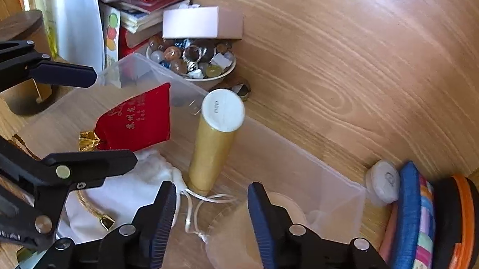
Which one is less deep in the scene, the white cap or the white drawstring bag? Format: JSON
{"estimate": "white cap"}

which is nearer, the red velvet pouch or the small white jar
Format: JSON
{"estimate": "red velvet pouch"}

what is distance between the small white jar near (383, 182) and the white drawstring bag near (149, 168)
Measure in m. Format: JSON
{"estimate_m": 0.295}

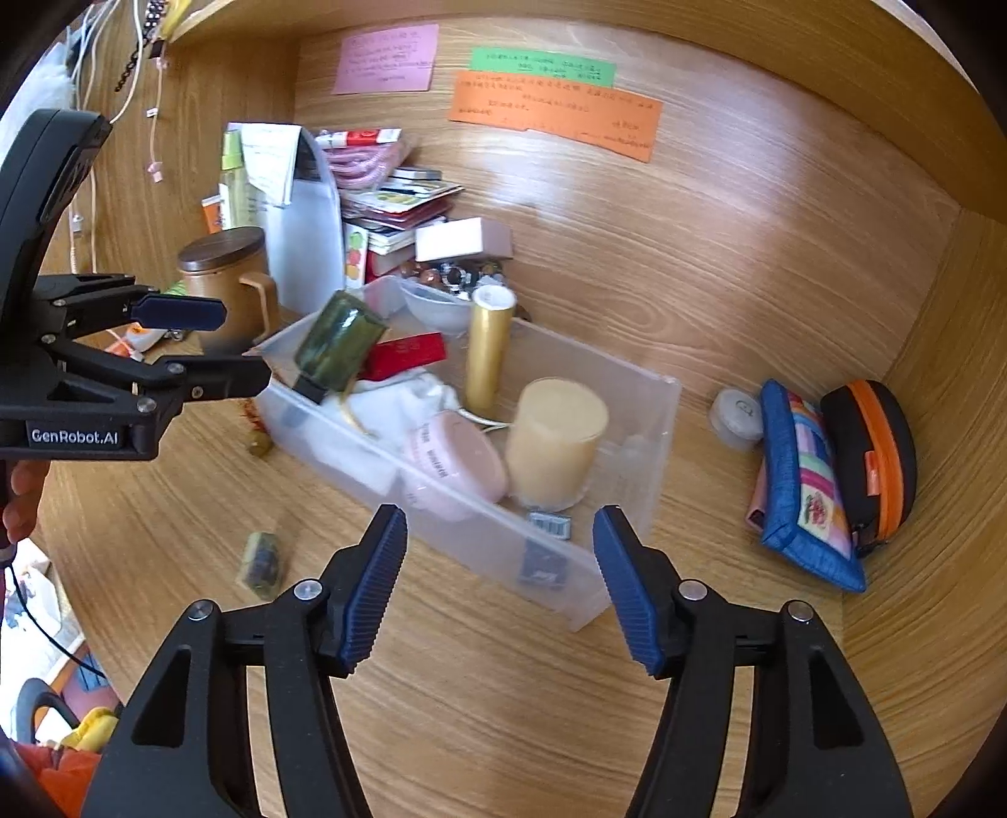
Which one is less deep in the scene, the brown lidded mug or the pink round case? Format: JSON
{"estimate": "pink round case"}

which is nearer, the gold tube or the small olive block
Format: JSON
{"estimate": "small olive block"}

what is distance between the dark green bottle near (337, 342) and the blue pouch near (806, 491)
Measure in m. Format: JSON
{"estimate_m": 0.338}

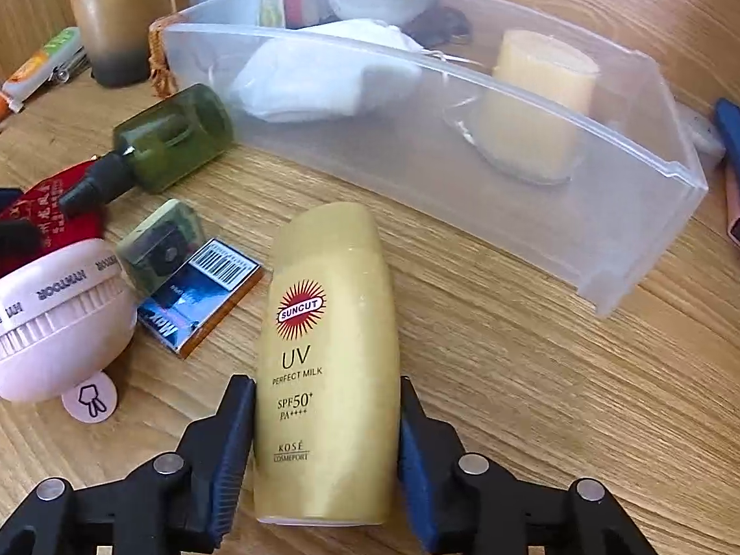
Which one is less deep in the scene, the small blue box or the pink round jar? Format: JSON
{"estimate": "pink round jar"}

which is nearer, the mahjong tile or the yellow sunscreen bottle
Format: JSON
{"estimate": "yellow sunscreen bottle"}

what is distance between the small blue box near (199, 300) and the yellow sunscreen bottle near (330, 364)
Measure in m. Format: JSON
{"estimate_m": 0.068}

